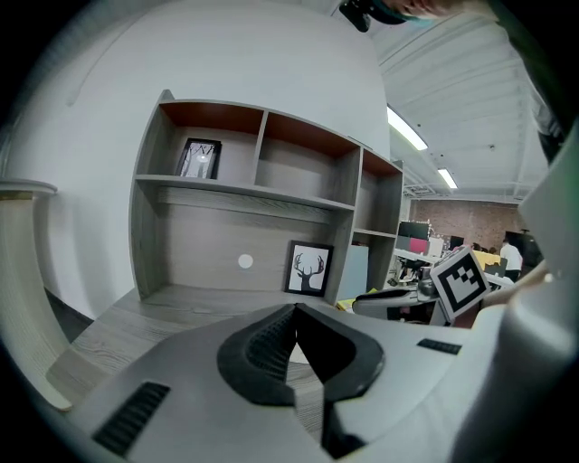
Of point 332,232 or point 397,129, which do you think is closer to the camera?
point 332,232

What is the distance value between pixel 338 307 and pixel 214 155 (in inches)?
24.81

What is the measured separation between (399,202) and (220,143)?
692mm

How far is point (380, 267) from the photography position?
52.9 cm

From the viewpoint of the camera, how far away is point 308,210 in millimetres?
473

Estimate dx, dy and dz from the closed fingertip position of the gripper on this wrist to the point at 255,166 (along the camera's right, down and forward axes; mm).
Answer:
(-90, -209, 184)

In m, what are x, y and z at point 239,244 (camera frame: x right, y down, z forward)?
(-0.169, 0.037, 0.431)

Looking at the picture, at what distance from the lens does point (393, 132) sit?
175.2cm

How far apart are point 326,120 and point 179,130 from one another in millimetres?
542

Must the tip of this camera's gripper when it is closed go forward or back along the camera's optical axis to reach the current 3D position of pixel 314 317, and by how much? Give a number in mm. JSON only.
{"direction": "back", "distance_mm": 28}

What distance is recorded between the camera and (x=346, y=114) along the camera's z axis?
0.473 meters

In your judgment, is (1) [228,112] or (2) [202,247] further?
(2) [202,247]

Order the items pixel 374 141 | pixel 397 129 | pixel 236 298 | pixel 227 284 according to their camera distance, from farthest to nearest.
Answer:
pixel 397 129
pixel 374 141
pixel 227 284
pixel 236 298

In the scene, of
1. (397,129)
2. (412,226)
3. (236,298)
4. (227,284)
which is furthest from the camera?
(412,226)

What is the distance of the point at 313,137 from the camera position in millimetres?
374

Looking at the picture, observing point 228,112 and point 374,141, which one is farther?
point 374,141

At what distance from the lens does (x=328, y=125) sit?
0.459 m

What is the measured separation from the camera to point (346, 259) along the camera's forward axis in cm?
40.9

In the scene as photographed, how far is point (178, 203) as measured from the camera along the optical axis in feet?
1.140

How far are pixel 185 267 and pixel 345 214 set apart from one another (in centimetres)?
55.9

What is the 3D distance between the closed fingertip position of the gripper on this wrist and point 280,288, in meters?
0.418

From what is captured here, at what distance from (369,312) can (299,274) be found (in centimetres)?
31.9

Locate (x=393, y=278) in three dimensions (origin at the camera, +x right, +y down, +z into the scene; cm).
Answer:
(220.6, 95.9, 245.0)

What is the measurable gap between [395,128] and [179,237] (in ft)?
8.006

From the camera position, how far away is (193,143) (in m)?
0.327

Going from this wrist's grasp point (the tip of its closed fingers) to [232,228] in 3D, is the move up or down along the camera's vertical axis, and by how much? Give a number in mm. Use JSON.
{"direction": "up", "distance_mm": 70}

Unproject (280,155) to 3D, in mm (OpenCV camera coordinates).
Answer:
(-34, -266, 430)
